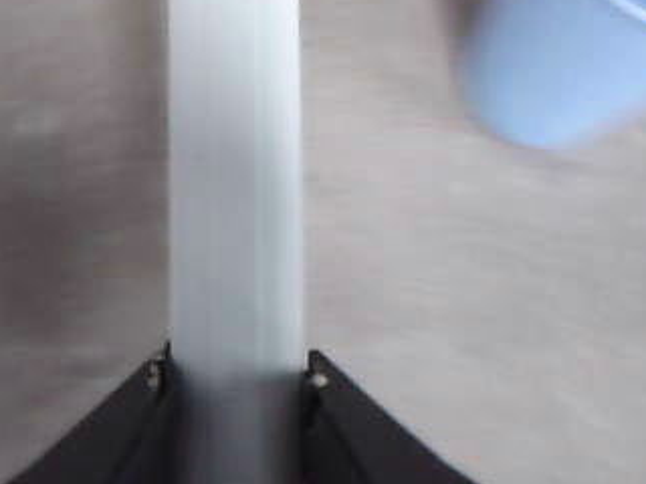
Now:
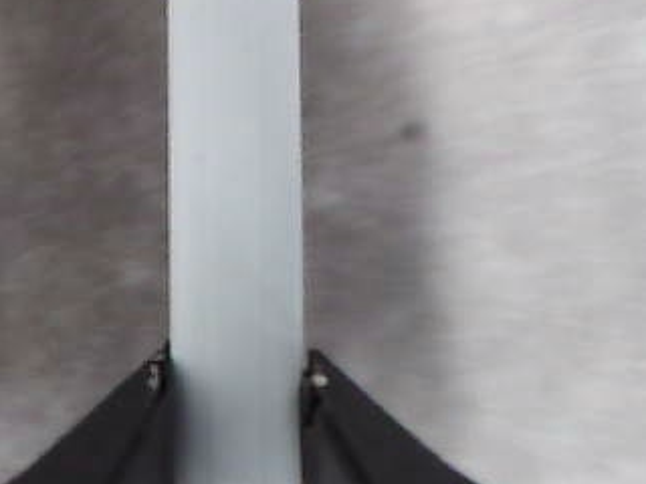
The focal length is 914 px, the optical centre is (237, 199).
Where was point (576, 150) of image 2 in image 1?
[380, 189]
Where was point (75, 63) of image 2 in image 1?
[144, 150]
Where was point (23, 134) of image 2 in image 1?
[121, 179]
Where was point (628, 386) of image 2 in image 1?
[414, 296]
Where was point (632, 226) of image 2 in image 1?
[410, 223]
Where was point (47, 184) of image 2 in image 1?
[132, 201]
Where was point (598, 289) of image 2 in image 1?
[395, 251]
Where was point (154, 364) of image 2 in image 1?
on the gripper
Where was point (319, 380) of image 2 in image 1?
on the gripper
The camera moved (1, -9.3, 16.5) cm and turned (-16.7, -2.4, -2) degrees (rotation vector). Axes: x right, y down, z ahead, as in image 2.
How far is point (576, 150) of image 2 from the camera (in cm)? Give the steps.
In image 1: (380, 189)
Lens distortion: small
Without the rotation = (380, 189) rotated by (16.7, 2.4, 2) degrees = (433, -81)
Disparity in y = -81 - 150 = -231 px
Pixels from centre = -81 - 199 = -280 px
Depth = (focal length * move down - pixels from centre * move ahead) / disparity = (914 * (-9.3) - (-280) * 16.5) / (-231) = (-8500.2 - (-4620)) / (-231) = -3880.2 / (-231) = 16.8 cm
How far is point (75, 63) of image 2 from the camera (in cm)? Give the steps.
In image 1: (144, 150)
Lens distortion: small
Without the rotation = (144, 150) rotated by (16.7, 2.4, 2) degrees = (185, -132)
Disparity in y = -132 - 63 = -195 px
Pixels from centre = -132 - 199 = -331 px
Depth = (focal length * move down - pixels from centre * move ahead) / disparity = (914 * (-9.3) - (-331) * 16.5) / (-195) = (-8500.2 - (-5461.5)) / (-195) = -3038.7 / (-195) = 15.6 cm
